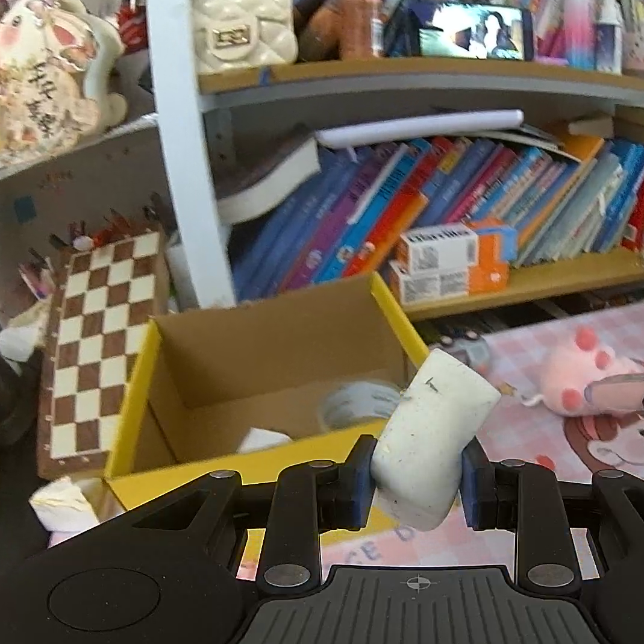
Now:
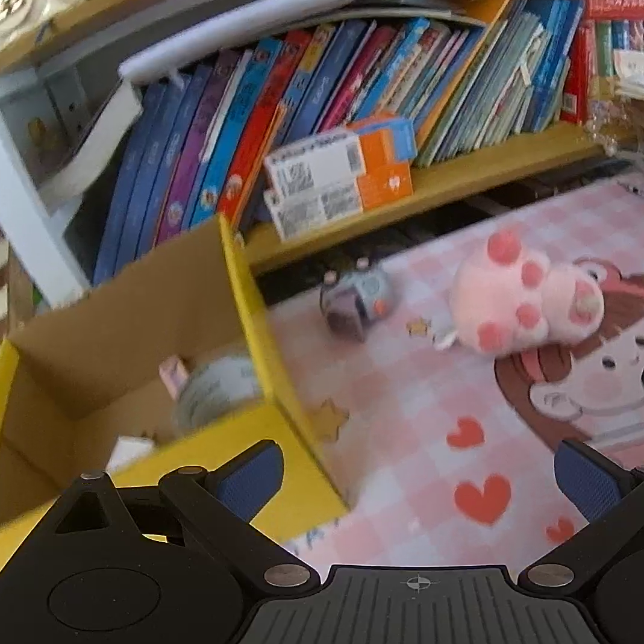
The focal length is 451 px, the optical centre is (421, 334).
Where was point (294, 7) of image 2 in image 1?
[463, 127]
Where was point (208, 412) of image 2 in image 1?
[337, 421]
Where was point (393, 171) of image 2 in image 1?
[496, 268]
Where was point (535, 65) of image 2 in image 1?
[610, 198]
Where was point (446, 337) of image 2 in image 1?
[533, 397]
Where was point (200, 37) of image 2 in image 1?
[394, 130]
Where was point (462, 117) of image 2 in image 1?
[550, 233]
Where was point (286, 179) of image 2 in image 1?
[419, 257]
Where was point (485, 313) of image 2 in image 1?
[569, 382]
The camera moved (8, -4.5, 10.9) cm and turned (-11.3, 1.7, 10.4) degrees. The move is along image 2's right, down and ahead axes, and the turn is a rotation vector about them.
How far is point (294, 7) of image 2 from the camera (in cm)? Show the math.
In image 1: (463, 127)
Lens distortion: too large to triangulate
Estimated depth ≈ 26.2 cm
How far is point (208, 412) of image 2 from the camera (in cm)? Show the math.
In image 1: (337, 421)
Lens distortion: too large to triangulate
Estimated depth ≈ 31.3 cm
